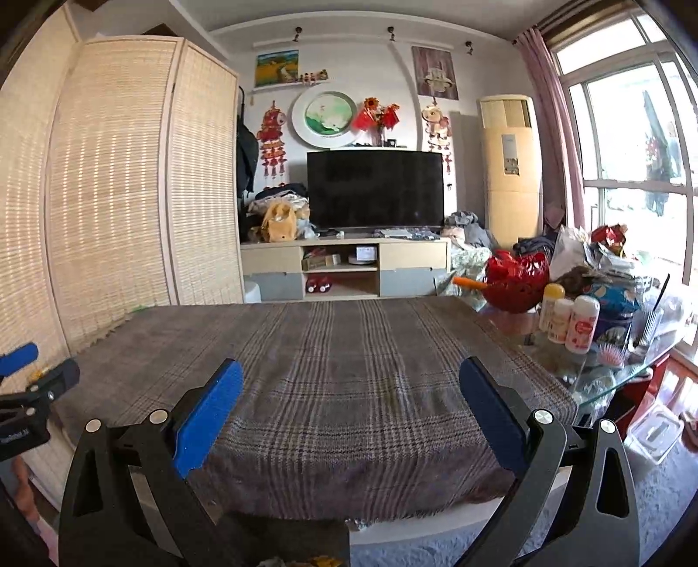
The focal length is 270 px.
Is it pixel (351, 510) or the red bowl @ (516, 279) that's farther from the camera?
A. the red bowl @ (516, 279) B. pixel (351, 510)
A
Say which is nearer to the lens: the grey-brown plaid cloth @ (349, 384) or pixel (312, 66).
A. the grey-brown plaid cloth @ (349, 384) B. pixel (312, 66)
A
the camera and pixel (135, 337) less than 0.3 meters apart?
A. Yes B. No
B
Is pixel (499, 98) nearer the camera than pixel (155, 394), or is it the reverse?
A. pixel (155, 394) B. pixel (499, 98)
A
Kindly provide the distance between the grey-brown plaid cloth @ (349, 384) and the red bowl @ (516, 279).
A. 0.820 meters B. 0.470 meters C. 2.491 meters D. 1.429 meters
B
